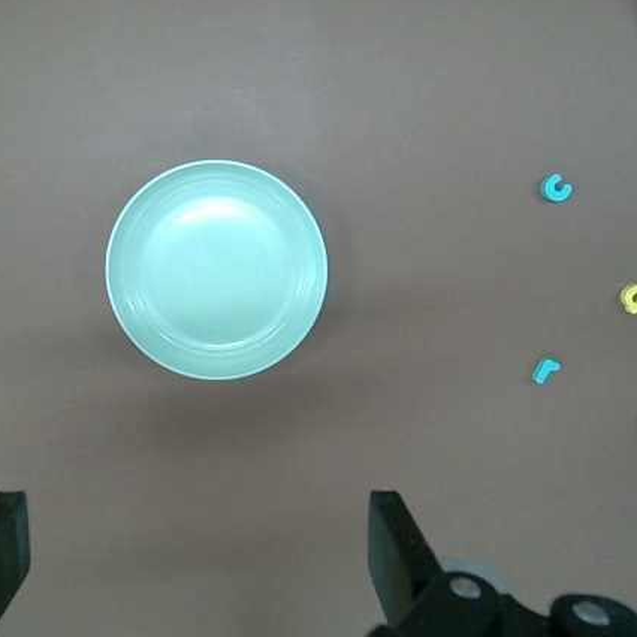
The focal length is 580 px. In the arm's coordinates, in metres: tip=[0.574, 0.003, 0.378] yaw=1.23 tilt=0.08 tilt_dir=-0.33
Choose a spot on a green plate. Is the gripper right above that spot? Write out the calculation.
Green plate: pixel (217, 262)
Spot straight below the gripper: (224, 285)
Gap right in the picture ~ -0.007 m
Gap up in the picture ~ 0.022 m
Picture right, in the arm's axes = (cos(yaw), sin(yaw)) = (cos(1.23), sin(1.23)) = (0.334, 0.942)
Picture up, in the arm's axes = (-sin(yaw), cos(yaw)) = (-0.942, 0.334)
Move = gap right * picture right + gap up * picture up = -0.007 * (0.334, 0.942) + 0.022 * (-0.942, 0.334) = (-0.023, 0.001) m
Goal = tip + move = (0.574, 0.003) + (-0.023, 0.001) = (0.551, 0.004) m
Length of the move = sqrt((-0.023)**2 + 0.001**2) = 0.023 m
Lined up (within 0.02 m)? 0.023 >= 0.02, so no
